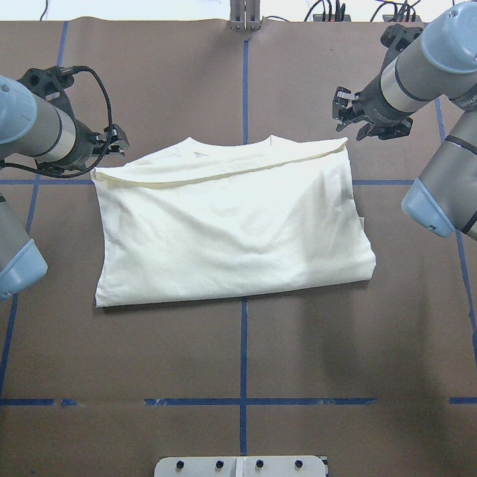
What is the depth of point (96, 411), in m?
0.749
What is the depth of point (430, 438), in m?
0.739
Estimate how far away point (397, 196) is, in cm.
89.3
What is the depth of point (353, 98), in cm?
71.3
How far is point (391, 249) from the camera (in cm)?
85.4
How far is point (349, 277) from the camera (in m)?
0.816
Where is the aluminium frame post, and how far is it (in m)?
(244, 14), 0.991 m
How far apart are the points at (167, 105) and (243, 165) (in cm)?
22.2
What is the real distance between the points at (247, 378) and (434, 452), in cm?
31.7
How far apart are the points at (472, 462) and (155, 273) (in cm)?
59.6
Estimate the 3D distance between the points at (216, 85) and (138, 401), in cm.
64.1
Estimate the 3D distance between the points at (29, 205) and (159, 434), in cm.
48.4
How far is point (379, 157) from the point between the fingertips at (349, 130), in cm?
13.5
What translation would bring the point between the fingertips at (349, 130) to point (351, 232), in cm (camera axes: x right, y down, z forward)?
0.8, 18.1, 2.1
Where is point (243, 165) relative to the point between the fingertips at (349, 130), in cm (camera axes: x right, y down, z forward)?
-19.0, 5.1, 7.1
